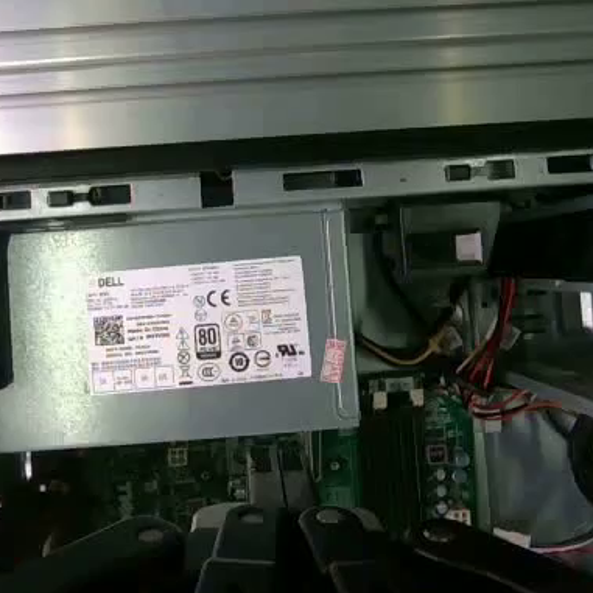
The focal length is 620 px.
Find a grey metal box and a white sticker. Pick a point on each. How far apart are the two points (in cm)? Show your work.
Grey metal box: pixel (45, 411), depth ~ 21.4 cm
White sticker: pixel (212, 322), depth ~ 21.6 cm
Offset across the image ~ 6.6 cm
Depth offset = 21.6 - 21.4 = 0.2 cm
Distance = sqrt(offset across the image**2 + depth offset**2) = sqrt(6.6**2 + 0.2**2) = 6.6 cm
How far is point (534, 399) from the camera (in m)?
0.329
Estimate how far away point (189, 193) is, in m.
0.208
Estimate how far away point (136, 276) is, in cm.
21.6
